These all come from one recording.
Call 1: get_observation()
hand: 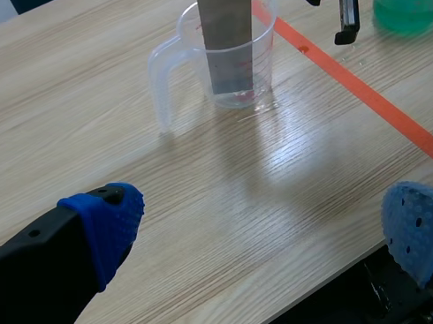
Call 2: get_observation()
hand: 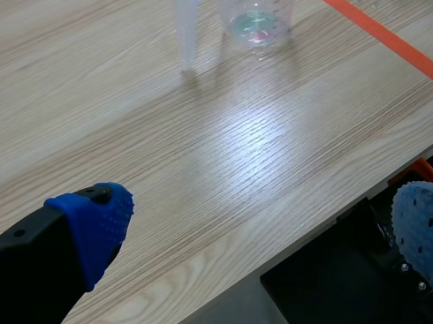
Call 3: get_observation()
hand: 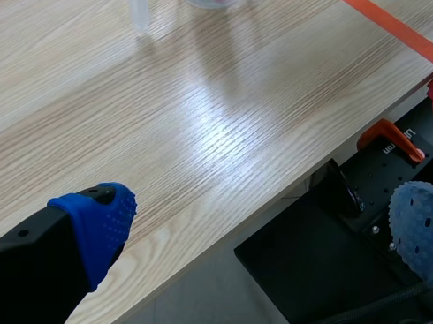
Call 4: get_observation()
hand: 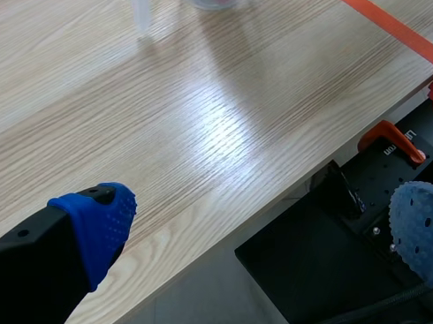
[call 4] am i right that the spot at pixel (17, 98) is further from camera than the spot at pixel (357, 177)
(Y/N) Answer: N
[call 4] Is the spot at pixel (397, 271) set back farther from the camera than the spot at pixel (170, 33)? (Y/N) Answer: Y
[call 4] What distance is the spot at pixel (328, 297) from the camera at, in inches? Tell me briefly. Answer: Around 17.5 inches.
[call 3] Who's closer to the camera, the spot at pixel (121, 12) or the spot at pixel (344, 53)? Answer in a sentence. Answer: Pretty sure it's the spot at pixel (344, 53).
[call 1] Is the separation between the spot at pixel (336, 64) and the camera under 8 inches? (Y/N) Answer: N
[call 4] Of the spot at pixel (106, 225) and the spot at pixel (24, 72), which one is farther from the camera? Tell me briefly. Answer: The spot at pixel (24, 72), by depth.
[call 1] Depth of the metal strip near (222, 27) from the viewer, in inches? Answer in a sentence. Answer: That's 11.6 inches.
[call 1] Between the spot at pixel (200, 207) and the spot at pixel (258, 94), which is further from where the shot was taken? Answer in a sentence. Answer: The spot at pixel (258, 94) is more distant.
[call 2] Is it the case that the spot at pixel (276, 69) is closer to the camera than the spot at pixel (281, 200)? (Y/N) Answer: N
